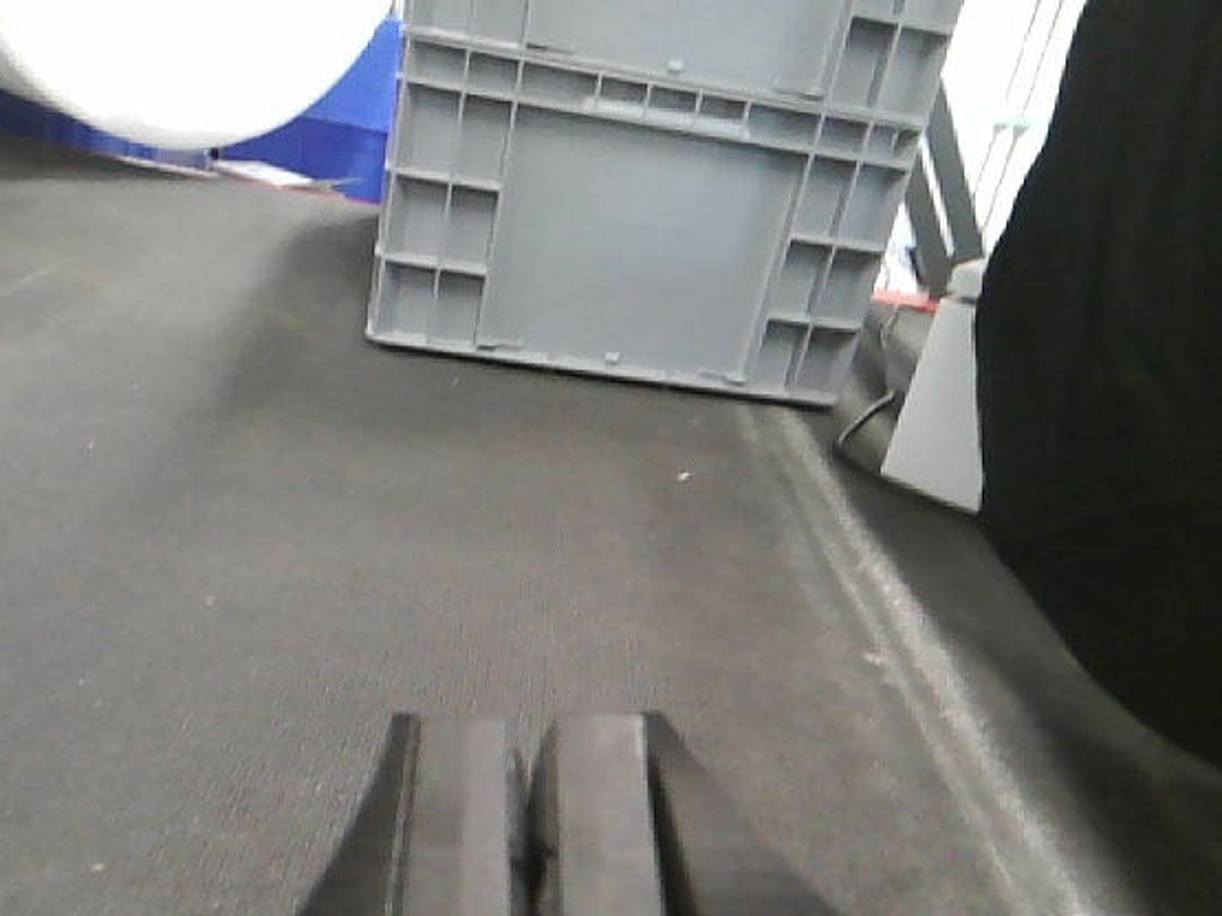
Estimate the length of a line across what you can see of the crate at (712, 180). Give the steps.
Physical span ≈ 40.6 cm
Edge pixels: (389, 140), (898, 204)
Span in the image = √((898 − 389)² + (204 − 140)²) = 513 px
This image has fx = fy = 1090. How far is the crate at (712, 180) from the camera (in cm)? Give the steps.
Depth = focal length × physical span / span in the image = 1090 × 40.6 / 513 = 86.3 cm
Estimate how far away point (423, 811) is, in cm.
9.4
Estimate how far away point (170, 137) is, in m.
1.337
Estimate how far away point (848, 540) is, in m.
0.694
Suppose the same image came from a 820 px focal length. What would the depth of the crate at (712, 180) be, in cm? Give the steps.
Depth = focal length × physical span / span in the image = 820 × 40.6 / 513 = 64.9 cm
